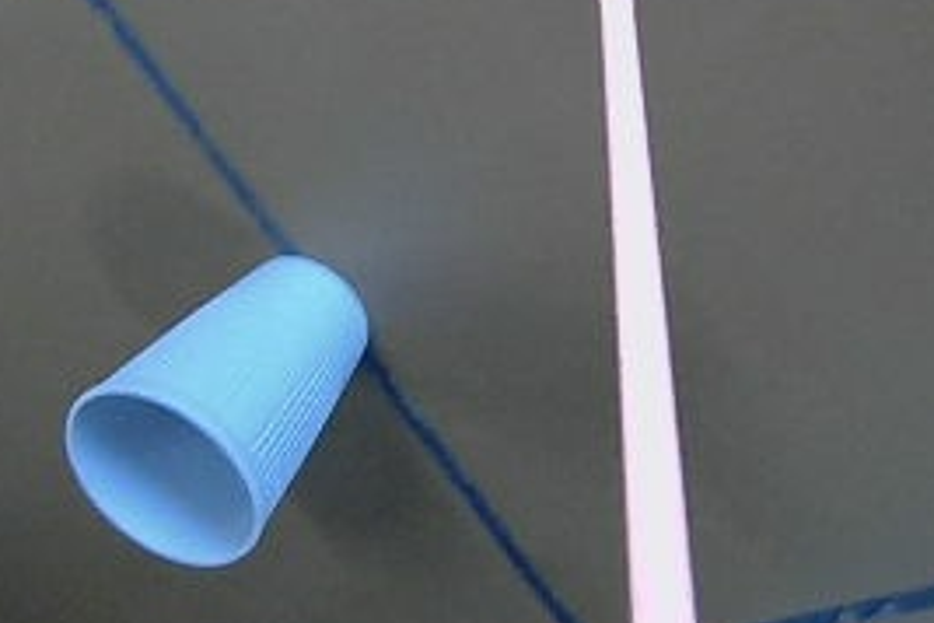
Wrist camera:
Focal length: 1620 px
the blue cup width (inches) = 3
